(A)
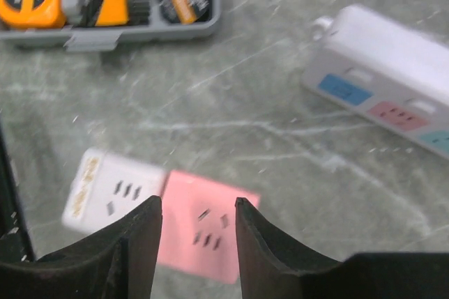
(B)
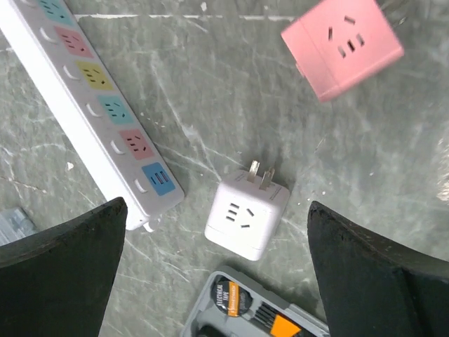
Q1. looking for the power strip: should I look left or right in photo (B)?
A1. Left.

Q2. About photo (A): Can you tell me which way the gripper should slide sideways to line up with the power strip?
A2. Right.

